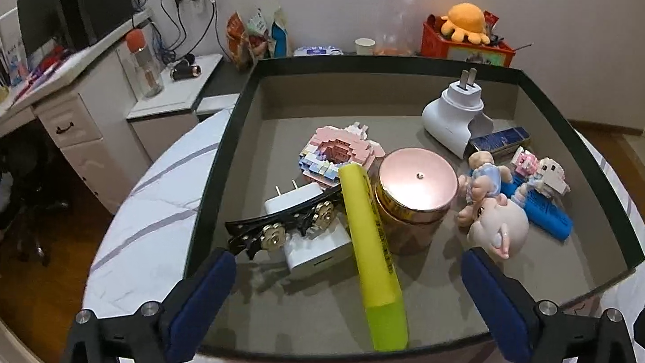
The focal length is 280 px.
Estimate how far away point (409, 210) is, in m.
0.134
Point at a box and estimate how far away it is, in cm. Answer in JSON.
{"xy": [436, 46], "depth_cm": 89.8}
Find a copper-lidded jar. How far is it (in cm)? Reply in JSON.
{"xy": [415, 187], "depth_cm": 14.0}
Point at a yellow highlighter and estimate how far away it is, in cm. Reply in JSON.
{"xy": [380, 291], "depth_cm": 12.3}
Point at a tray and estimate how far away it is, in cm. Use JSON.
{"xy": [311, 319], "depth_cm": 14.2}
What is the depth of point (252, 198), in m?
0.198
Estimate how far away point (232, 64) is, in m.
1.006
